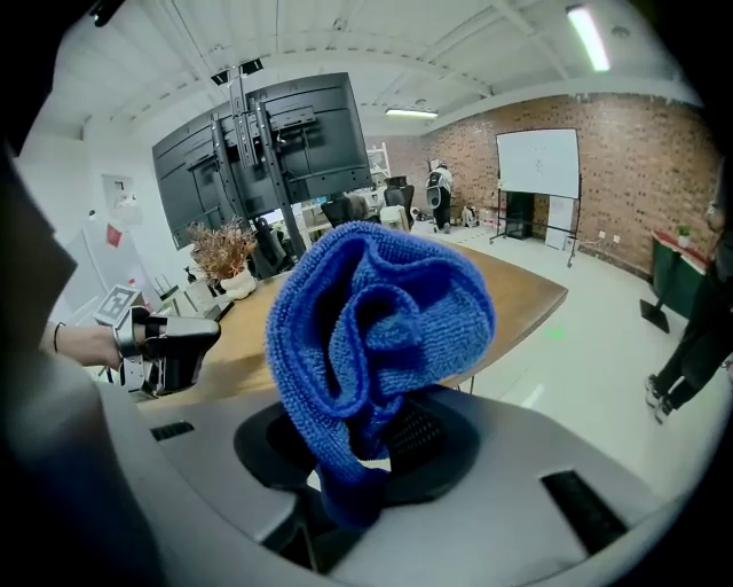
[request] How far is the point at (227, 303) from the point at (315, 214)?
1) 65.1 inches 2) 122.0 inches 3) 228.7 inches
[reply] 2
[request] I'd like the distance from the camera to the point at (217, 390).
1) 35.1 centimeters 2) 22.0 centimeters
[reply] 2
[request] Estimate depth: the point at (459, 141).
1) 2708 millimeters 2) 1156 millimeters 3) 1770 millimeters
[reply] 1
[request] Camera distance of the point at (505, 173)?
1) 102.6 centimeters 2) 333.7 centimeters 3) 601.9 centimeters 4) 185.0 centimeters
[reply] 4
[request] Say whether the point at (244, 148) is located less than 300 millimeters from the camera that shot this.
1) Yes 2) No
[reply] 2
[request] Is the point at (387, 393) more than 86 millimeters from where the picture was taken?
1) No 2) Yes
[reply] 1
